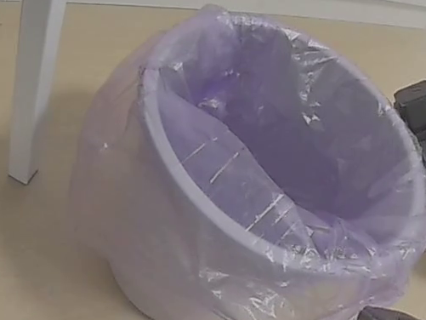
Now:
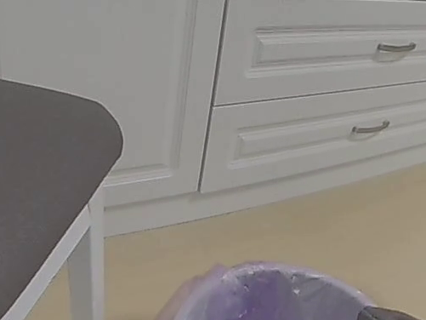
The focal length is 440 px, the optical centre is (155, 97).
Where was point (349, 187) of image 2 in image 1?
[330, 23]
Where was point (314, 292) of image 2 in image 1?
[314, 69]
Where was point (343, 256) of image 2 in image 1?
hidden
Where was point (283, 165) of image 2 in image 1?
out of view
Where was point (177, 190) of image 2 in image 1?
out of view
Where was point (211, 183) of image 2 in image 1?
out of view
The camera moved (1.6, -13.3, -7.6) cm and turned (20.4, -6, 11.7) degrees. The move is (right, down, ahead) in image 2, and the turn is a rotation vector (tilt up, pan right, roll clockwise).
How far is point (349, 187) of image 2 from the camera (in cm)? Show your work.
Match in image 1: (330, 23)
Lens distortion: too large to triangulate
Depth by eye: about 96.3 cm
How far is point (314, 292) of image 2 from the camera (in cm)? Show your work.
Match in image 1: (314, 69)
Lens distortion: too large to triangulate
Depth by eye: about 42.8 cm
